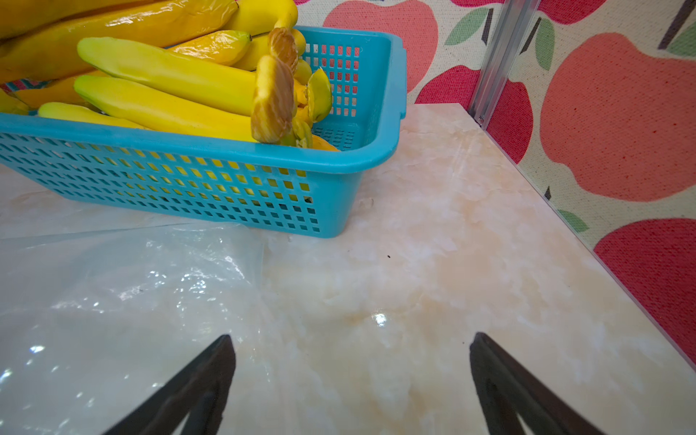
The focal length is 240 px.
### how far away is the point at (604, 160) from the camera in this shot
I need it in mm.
Approximately 282 mm

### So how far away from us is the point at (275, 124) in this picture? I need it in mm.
Approximately 139 mm

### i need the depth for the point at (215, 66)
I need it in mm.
Approximately 197 mm

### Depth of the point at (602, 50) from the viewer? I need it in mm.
Approximately 284 mm

